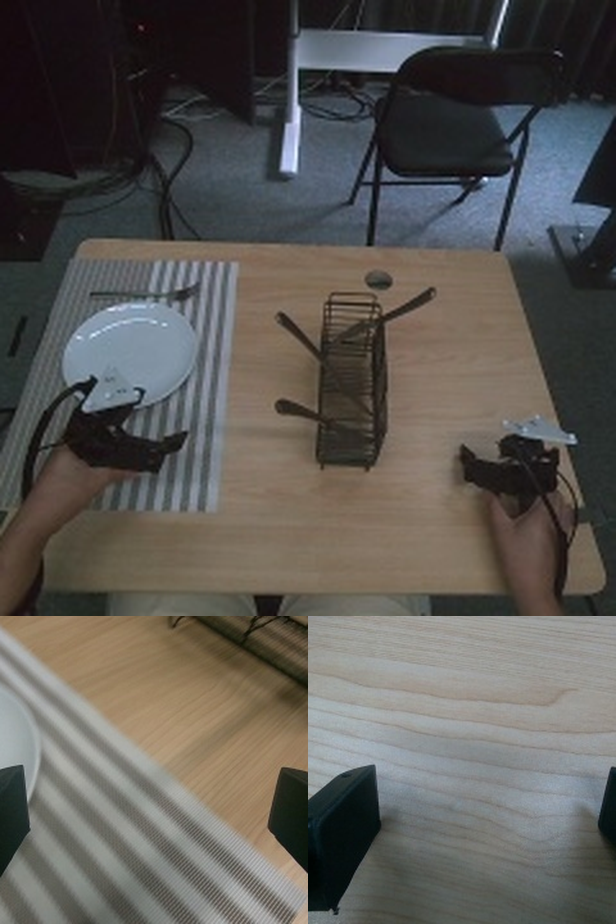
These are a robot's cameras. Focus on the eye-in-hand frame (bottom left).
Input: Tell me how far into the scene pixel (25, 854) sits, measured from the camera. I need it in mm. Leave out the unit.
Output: 169
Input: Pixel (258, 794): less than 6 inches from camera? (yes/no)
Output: no
